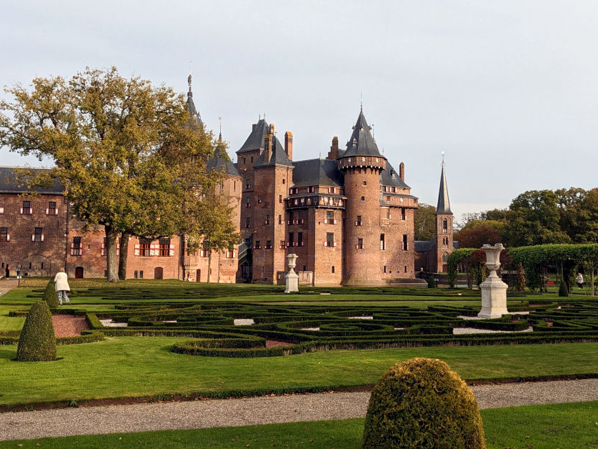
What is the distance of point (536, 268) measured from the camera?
144 ft

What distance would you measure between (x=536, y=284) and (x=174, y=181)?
25.0 m

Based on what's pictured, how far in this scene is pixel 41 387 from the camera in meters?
8.88

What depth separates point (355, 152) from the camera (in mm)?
67114

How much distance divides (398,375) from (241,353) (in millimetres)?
7283

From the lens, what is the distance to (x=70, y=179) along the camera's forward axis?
3814 centimetres

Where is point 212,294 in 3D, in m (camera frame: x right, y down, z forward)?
(-4.20, 3.38, 31.29)

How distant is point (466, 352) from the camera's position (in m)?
12.4

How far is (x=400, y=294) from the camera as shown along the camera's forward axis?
36.0 m

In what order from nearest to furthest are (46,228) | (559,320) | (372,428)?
(372,428) < (559,320) < (46,228)

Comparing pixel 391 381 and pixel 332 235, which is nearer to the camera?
pixel 391 381

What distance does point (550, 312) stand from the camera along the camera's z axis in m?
21.2

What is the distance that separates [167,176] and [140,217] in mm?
2997

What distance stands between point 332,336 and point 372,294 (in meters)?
22.9

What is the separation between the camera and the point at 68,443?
6.31m

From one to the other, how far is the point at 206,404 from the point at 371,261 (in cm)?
5980

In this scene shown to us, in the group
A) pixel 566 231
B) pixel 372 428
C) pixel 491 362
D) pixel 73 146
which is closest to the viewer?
pixel 372 428

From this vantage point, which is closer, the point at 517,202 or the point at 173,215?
the point at 173,215

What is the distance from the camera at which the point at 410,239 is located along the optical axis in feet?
246

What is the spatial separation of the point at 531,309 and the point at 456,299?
28.2ft

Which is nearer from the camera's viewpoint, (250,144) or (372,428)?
(372,428)

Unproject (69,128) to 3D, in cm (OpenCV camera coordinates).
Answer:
(-1375, -576, 3861)

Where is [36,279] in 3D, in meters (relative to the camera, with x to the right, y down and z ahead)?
(-17.72, 3.68, 43.38)
